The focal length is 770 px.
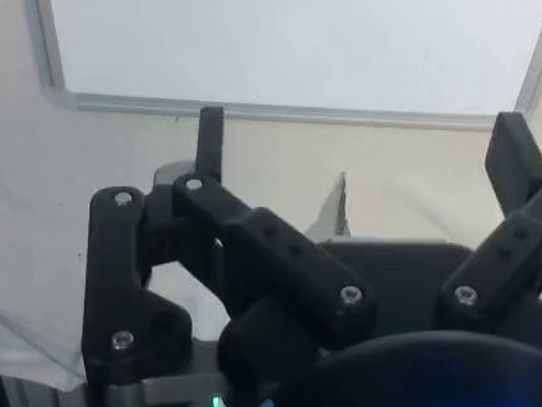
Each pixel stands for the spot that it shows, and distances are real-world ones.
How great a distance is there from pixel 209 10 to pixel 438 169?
0.247 meters

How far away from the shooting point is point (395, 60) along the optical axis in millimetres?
614

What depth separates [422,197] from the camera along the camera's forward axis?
713 millimetres

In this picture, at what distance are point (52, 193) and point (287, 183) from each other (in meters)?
0.221

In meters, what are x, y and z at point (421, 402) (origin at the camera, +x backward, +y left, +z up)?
(-0.107, -0.021, -0.028)

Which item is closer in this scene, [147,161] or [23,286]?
[147,161]

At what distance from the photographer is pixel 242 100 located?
2.111ft

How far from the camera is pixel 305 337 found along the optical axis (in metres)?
0.135

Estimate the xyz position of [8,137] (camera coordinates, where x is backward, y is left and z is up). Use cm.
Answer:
(-68.2, 23.0, 5.8)

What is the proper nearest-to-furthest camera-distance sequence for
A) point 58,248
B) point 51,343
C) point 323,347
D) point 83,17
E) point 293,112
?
point 323,347
point 83,17
point 293,112
point 58,248
point 51,343

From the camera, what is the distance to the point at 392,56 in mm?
611

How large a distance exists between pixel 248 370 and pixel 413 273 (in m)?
0.037

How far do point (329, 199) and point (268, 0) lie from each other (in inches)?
8.25

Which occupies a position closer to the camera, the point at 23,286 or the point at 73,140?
the point at 73,140

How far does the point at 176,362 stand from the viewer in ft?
0.466

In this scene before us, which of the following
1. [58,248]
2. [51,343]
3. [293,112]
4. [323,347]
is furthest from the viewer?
[51,343]

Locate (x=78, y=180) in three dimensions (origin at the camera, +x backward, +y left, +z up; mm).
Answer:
(-716, 178, 21)

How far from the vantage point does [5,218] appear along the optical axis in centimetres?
75.5

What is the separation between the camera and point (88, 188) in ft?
2.367

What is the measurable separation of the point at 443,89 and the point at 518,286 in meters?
0.513

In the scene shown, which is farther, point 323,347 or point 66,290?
point 66,290

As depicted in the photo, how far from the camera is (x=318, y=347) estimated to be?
13.3cm

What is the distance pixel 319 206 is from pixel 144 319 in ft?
1.931
